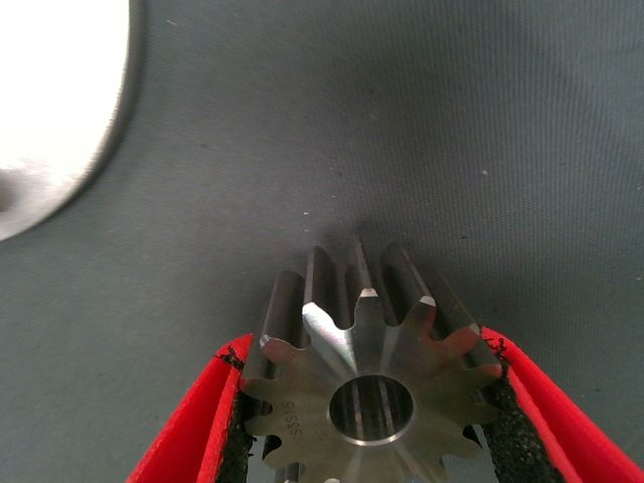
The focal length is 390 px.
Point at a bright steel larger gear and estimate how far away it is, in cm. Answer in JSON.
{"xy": [367, 403], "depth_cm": 7.8}
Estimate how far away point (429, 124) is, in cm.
9.9
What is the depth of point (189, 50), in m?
0.088
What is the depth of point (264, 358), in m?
0.074
